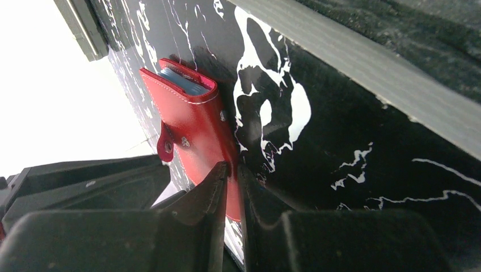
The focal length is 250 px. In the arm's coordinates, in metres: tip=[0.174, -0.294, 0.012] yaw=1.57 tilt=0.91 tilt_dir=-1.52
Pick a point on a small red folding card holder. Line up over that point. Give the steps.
Small red folding card holder: at (195, 131)
Going straight down, the gripper lands at: (232, 167)
Offset right in the image ~ -0.022 m
Offset up in the image ~ 0.020 m
Image right, in the arm's axes = (cos(yaw), sin(yaw)) = (cos(1.57), sin(1.57)) = (0.001, 1.000)
Image up, in the arm's axes = (-sin(yaw), cos(yaw)) = (-1.000, 0.001)
Move = offset right * image right + offset up * image up = -0.022 * (0.001, 1.000) + 0.020 * (-1.000, 0.001) = (-0.020, -0.022) m
Goal = tip + move = (0.174, -0.294) + (-0.020, -0.022) = (0.154, -0.316) m
Distance to move = sqrt((-0.020)**2 + (-0.022)**2) = 0.030 m
Lined up already (within 0.02 m)? 0.030 >= 0.02, so no
